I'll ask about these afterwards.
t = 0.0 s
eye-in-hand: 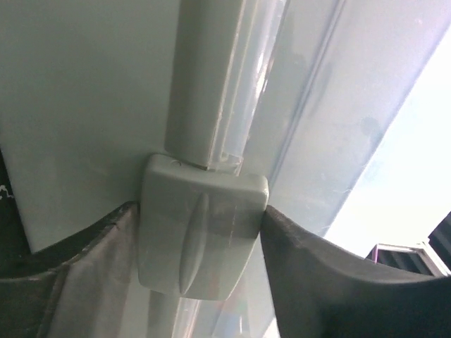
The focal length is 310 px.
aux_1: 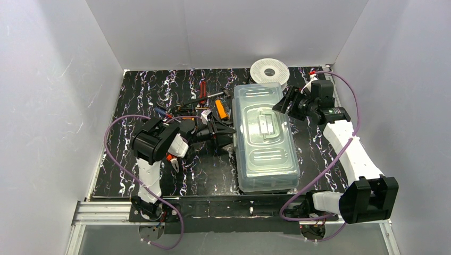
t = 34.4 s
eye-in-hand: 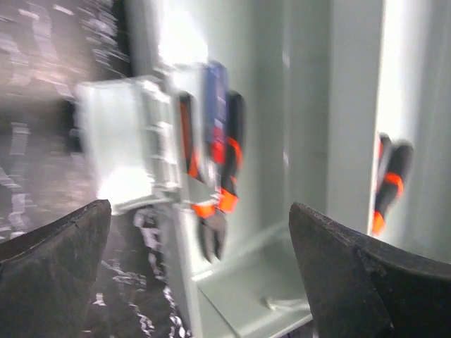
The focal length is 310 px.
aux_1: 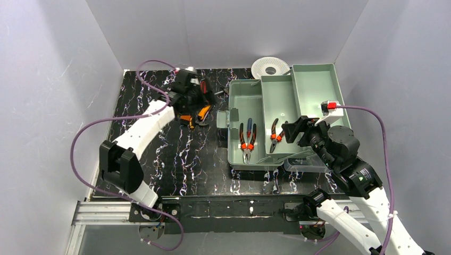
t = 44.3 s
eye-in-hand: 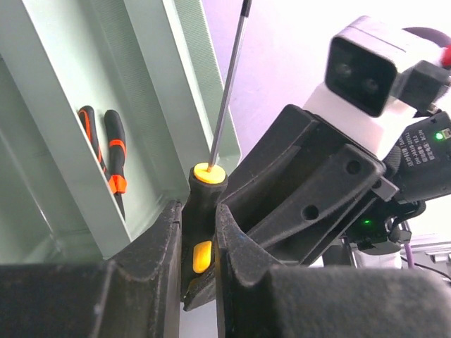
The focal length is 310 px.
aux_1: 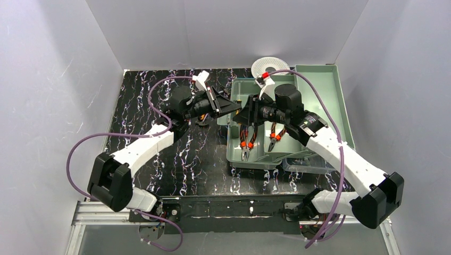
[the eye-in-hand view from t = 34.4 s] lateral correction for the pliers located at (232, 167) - Right by 1.4 in
